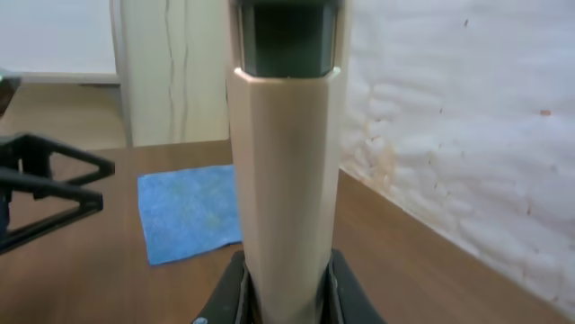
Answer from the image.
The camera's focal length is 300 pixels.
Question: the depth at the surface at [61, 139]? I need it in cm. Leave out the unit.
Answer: 126.4

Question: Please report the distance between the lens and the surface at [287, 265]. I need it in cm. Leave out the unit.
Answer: 7.2

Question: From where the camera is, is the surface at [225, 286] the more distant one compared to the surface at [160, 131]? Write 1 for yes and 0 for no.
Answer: 0

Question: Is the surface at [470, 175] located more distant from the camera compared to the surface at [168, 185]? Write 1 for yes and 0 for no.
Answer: 0

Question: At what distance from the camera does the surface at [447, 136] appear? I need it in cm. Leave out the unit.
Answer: 52.9

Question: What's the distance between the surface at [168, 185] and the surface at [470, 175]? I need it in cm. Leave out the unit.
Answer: 57.5

